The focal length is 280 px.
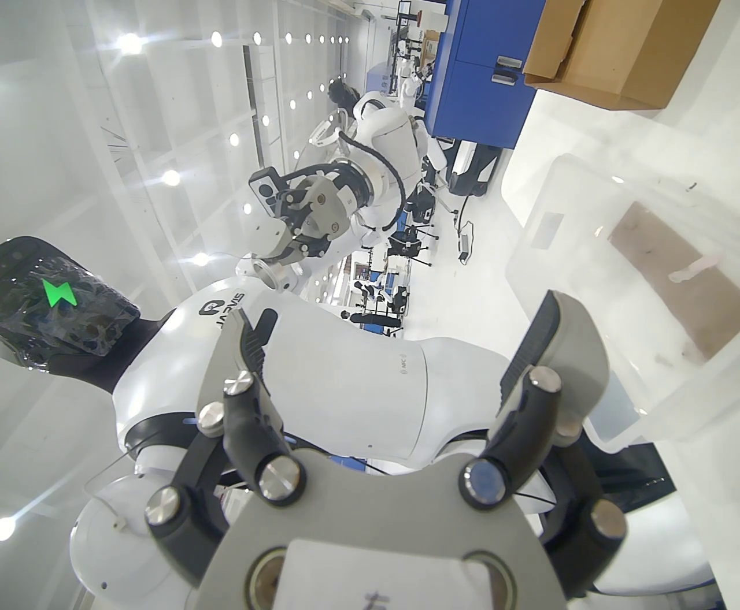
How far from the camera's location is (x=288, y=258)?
0.307 metres

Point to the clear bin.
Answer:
(554,192)

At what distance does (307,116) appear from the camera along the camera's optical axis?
5.801 m

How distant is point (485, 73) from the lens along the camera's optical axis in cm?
111.6

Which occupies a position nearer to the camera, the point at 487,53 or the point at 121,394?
the point at 121,394

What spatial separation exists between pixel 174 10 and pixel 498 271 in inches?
182.87

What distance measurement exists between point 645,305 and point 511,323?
155.2 cm

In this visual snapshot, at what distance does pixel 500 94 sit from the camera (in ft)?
3.741

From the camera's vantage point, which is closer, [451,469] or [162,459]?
[451,469]

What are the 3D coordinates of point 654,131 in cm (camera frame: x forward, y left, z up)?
(32.0, -33.2, 19.8)

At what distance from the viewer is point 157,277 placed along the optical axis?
3.344 metres

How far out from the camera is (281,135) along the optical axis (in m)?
5.237

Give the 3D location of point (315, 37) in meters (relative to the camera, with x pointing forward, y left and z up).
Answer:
(5.487, 1.404, 5.353)

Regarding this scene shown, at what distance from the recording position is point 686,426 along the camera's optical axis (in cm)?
25.2

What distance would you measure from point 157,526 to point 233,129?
536.5 cm

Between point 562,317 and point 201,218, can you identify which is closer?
point 562,317

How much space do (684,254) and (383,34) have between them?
7522mm

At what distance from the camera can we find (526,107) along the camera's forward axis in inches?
45.51
